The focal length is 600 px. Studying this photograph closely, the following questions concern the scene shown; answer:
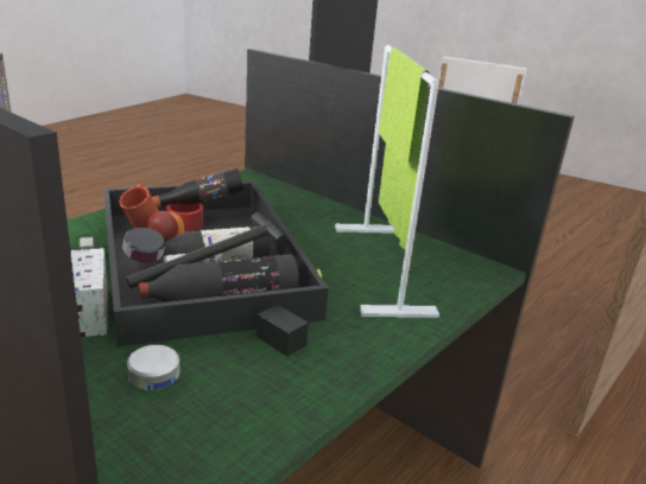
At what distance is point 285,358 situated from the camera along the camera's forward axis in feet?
3.543

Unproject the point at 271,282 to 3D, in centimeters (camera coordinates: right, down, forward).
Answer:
(-10.4, 8.2, 120.2)

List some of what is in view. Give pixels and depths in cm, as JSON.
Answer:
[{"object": "mug", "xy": [140, 211], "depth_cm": 133.8}, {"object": "block", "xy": [282, 330], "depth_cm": 107.3}, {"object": "can", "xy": [144, 244], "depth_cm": 124.8}]

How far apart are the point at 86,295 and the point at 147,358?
0.174m

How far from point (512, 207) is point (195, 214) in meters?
0.770

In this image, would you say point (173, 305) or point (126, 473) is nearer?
point (126, 473)

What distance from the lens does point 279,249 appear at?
4.711 ft

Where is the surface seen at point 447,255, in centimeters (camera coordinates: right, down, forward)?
(30.9, 3.4, 151.4)

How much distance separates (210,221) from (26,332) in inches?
42.49

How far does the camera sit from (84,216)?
1555 mm

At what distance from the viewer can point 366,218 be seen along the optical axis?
159.1cm

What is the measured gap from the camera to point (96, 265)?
1129 mm

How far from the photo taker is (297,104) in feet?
5.806

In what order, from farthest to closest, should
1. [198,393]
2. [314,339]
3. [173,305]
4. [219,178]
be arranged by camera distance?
[219,178], [314,339], [173,305], [198,393]

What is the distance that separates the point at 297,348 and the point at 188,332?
0.205 m

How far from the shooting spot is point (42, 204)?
1.390 feet

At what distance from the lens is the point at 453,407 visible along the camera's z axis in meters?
1.727

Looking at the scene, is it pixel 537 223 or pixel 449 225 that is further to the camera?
pixel 449 225
